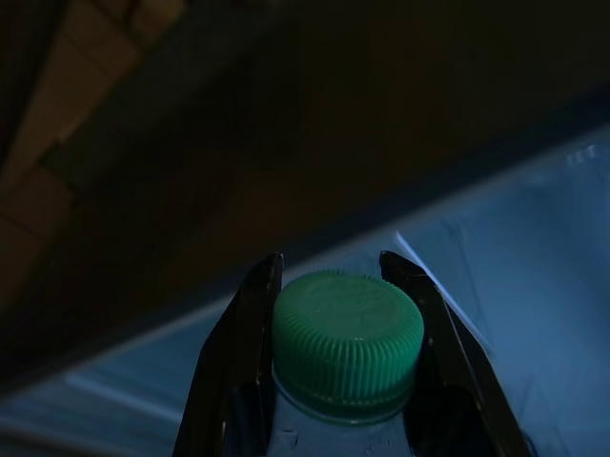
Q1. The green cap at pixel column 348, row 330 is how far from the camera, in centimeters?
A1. 6.4 centimeters

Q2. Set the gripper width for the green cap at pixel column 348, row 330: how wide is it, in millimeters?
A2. 25 millimeters

